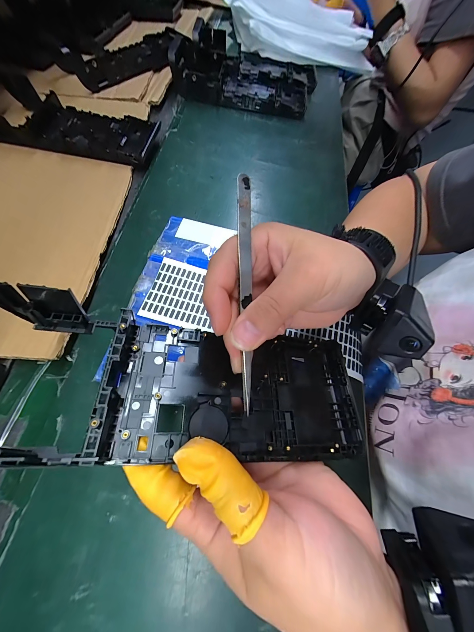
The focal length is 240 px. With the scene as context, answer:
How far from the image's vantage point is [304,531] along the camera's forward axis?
0.301 ft

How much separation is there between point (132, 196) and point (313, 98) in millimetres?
378

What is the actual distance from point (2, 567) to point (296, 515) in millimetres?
200

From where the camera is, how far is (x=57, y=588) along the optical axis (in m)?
0.152

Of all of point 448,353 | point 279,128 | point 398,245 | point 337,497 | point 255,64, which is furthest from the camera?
point 255,64

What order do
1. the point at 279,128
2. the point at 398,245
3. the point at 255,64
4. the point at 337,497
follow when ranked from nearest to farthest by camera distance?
1. the point at 337,497
2. the point at 398,245
3. the point at 279,128
4. the point at 255,64

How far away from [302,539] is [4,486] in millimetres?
209

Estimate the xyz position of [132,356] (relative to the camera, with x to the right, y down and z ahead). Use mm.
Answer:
(-61, 24, 139)

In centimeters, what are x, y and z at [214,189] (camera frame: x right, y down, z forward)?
(-2.9, -16.4, 30.9)

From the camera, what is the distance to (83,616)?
0.484ft

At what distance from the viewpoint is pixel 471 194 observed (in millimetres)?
202

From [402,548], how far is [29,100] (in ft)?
1.928

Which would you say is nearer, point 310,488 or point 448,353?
point 310,488

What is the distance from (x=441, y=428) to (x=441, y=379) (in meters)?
0.044

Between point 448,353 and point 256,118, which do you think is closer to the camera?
point 448,353

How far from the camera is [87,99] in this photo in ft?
1.145

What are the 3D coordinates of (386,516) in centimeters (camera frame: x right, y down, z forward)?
(15.6, 21.0, 25.0)

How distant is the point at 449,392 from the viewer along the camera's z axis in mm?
183

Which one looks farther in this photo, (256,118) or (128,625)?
(256,118)

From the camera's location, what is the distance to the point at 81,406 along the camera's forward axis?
7.60 inches

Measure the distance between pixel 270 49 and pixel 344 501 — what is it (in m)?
0.679

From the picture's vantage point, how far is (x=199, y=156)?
1.090ft

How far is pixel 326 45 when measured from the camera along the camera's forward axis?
46.3 centimetres
